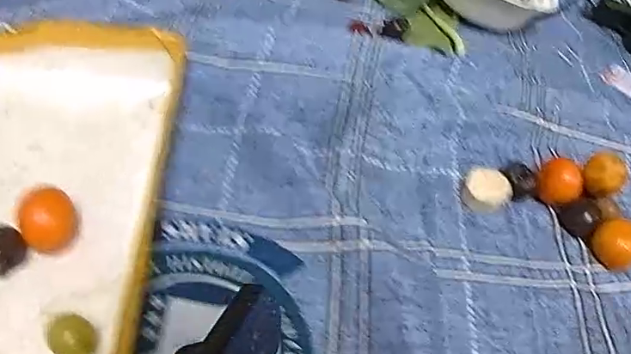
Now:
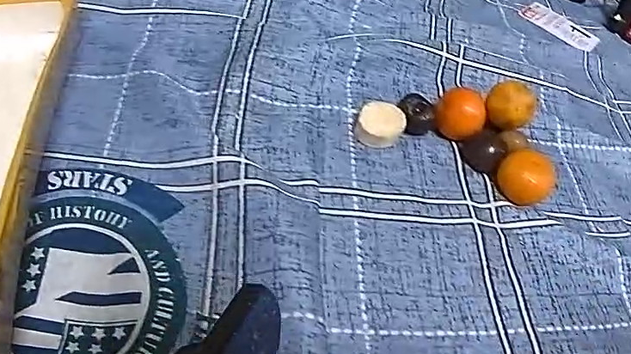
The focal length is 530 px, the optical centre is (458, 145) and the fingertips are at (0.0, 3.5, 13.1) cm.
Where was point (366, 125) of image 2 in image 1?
[474, 190]
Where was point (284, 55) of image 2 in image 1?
[392, 118]
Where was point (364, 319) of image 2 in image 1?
out of view
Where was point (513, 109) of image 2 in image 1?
[608, 178]
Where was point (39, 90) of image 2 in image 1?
[153, 140]
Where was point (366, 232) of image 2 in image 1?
[477, 293]
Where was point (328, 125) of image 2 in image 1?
[437, 190]
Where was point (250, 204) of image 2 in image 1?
[374, 267]
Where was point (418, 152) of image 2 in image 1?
[520, 217]
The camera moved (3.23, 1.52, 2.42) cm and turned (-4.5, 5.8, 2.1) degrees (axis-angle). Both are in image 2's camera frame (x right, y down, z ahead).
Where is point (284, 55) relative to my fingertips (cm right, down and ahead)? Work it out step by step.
In image 1: (392, 118)
Lens distortion: too large to triangulate
Depth ≈ 32.9 cm
Right of the camera ≈ -11.4 cm
Down from the camera ≈ -5.9 cm
Offset = (right, down, depth) − fingertips = (-11.4, -5.9, 32.9) − (0.0, 3.5, 13.1) = (-11.4, -9.4, 19.8) cm
Would closing now pinch that exact spot? no
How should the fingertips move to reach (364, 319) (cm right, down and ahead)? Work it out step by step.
In image 1: out of view, so can't triangulate
Depth ≈ 23.5 cm
Right of the camera ≈ -4.4 cm
Down from the camera ≈ 8.1 cm
Offset = (right, down, depth) − fingertips = (-4.4, 8.1, 23.5) − (0.0, 3.5, 13.1) = (-4.4, 4.6, 10.4) cm
Would closing now pinch that exact spot? no
